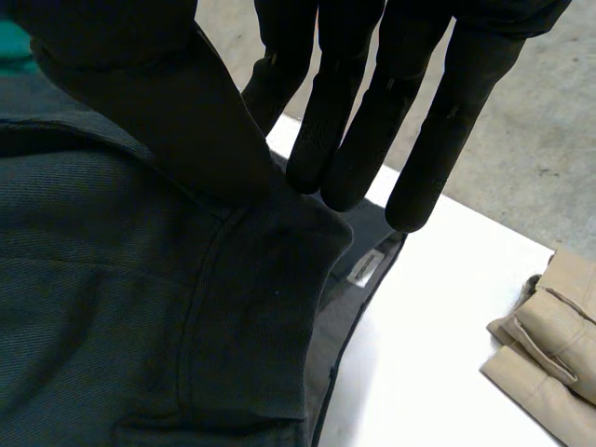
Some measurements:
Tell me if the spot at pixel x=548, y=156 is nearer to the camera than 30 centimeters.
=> Nope
